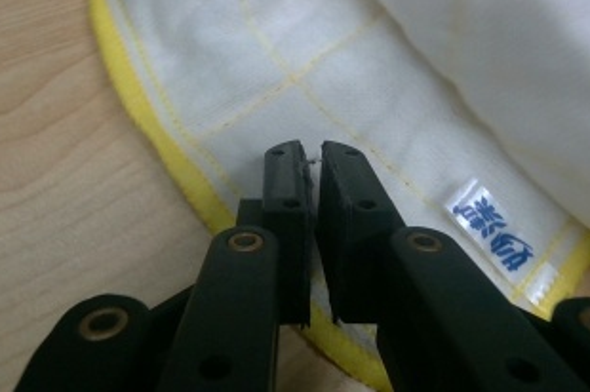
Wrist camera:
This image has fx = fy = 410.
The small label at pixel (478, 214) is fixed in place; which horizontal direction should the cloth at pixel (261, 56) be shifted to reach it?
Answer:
Right.
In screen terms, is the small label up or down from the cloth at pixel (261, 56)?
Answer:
Down.
